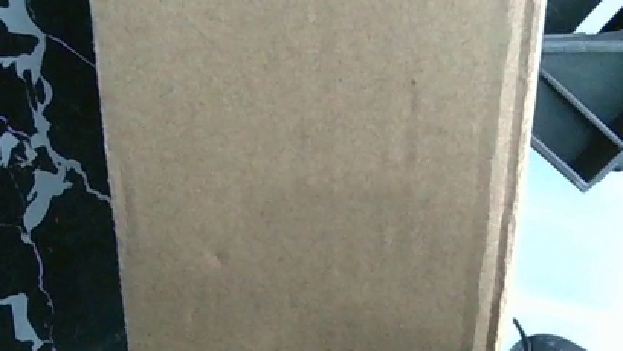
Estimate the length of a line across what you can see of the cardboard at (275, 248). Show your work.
True size ~ 5.3 cm
Edges: (119, 248), (509, 248)
Apparent size = 509 - 119 = 390 px
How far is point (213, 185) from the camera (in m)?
0.087
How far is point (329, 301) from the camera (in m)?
0.092
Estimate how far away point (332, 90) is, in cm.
8.3
